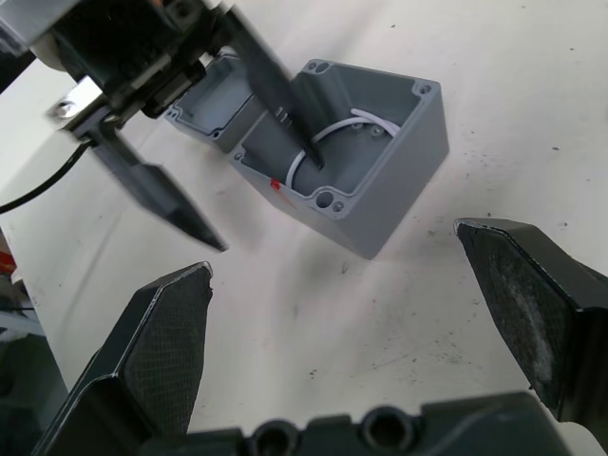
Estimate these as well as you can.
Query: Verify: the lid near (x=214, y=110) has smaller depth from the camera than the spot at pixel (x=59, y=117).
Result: No
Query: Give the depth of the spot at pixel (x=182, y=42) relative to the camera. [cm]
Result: 14.8 centimetres
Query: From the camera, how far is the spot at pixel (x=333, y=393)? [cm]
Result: 14.9 centimetres
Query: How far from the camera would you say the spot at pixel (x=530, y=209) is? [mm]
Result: 156 millimetres
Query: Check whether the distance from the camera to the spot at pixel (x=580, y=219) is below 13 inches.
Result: Yes
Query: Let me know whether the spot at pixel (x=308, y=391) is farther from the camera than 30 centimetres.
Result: No
